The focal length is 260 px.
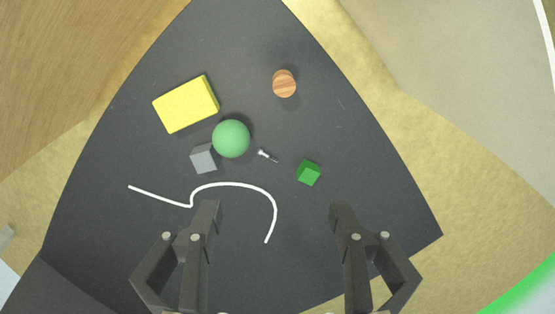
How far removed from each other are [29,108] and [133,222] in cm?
58.7

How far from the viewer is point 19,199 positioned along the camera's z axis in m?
1.479

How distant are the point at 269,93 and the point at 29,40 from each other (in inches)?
23.94

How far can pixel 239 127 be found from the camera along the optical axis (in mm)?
356

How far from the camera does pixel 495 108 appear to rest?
428 mm

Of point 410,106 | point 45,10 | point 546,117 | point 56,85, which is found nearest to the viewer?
point 546,117

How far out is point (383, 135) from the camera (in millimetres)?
407

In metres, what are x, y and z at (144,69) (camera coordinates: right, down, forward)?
(-0.206, -0.135, 0.349)

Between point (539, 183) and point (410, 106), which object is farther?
point (410, 106)

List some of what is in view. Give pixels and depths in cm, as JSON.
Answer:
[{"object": "bolt", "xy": [266, 155], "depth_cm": 41.3}, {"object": "block", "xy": [307, 172], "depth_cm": 40.7}, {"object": "cylinder", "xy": [283, 83], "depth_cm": 32.3}, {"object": "sponge", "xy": [187, 104], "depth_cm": 35.0}, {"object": "ball", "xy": [231, 138], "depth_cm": 34.8}, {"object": "cube", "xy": [205, 158], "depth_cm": 38.4}]

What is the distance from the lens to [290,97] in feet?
1.238

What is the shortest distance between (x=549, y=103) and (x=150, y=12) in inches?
50.59

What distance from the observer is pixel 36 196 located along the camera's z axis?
1.451 meters

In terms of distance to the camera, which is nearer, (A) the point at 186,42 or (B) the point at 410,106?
(A) the point at 186,42

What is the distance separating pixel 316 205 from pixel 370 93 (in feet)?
2.832

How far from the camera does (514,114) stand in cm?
36.3

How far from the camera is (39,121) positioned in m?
0.686

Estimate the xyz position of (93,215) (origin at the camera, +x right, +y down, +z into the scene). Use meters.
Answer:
(-0.433, 0.138, 0.492)
